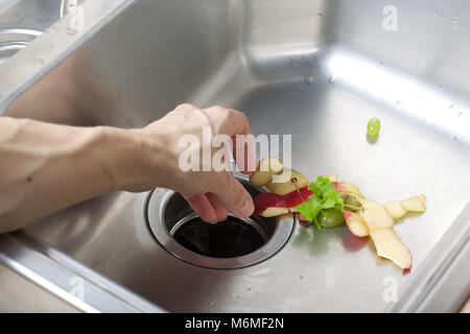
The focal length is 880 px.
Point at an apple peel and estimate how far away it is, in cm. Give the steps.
Pixel: (392, 247)
Edges: (373, 230), (410, 267)
Size in pixels = sqrt((410 - 373)**2 + (267 - 230)**2) = 52 px
True size ~ 3.7 cm
Distance from the camera = focal length * true size / size in pixels = 880 * 3.7 / 52 = 62.6 cm
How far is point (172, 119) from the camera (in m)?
0.58
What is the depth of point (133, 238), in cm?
63.8
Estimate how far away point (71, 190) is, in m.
0.51
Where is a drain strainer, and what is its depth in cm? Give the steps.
Pixel: (214, 237)
Edges: (147, 221), (283, 244)
Size in pixels = sqrt((283 - 147)**2 + (244 - 221)**2) = 138 px
True size ~ 10.7 cm
Distance from the camera = focal length * true size / size in pixels = 880 * 10.7 / 138 = 68.2 cm
